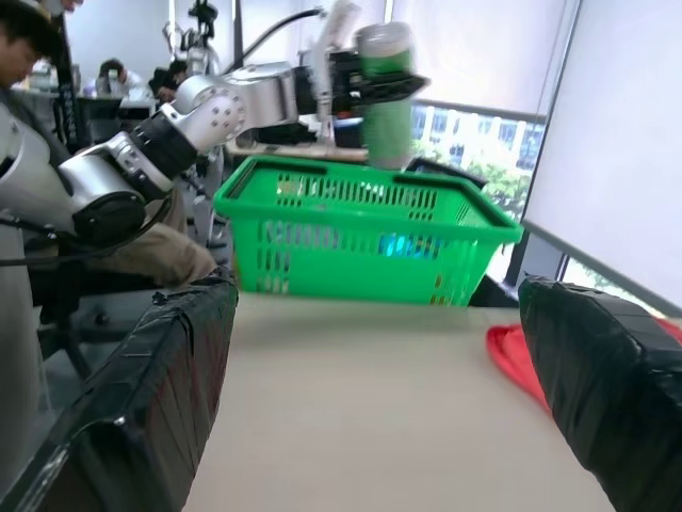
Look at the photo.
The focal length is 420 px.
what is distance of the point at (510,232) to the camera
I need it in centimeters.
53.5 cm from the camera.
The green basket at (362,240) and the bottle at (388,130): which one is nearer to the camera?
Going with the bottle.
Straight-line distance, the bottle at (388,130) to the green basket at (362,240)? I need it in centimeters.
Approximately 17.5 cm.
distance camera the point at (192,444)
I need it in centimeters.
About 7.1 cm.
